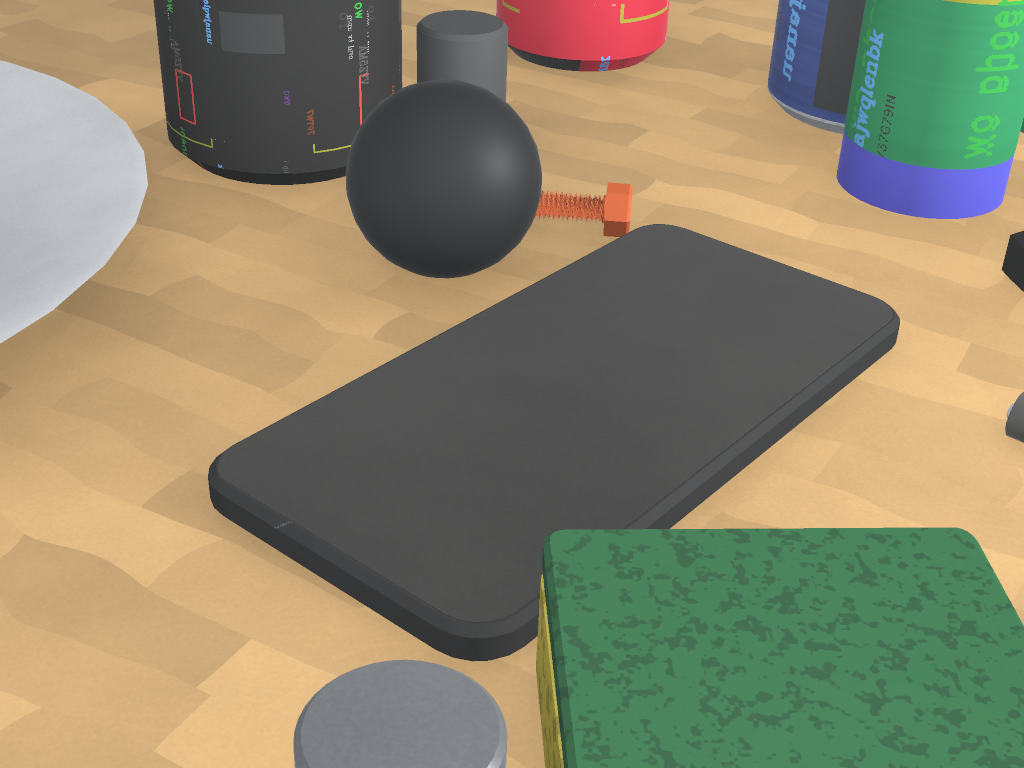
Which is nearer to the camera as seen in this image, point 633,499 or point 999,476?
point 633,499

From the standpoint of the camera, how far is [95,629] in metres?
0.230

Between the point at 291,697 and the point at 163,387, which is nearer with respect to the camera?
the point at 291,697

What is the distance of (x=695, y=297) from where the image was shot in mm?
321

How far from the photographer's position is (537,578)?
23.3 cm

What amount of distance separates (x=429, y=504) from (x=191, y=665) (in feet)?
0.169

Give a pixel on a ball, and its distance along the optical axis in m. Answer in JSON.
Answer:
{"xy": [443, 178], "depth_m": 0.311}

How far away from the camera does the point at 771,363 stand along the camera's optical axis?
29.7cm

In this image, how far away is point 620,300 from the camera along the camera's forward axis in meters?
0.319

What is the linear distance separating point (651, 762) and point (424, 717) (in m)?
0.033

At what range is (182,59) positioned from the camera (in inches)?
14.63

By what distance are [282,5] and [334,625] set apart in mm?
188

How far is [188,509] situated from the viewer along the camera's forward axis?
25.9 centimetres

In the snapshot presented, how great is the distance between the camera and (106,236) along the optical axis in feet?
1.036

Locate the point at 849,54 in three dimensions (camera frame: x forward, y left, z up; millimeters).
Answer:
(419, -104, 101)

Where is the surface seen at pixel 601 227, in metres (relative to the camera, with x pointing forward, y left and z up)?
(0.371, -0.024, 0.043)

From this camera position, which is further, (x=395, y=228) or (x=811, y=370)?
(x=395, y=228)

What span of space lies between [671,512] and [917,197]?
6.68 inches
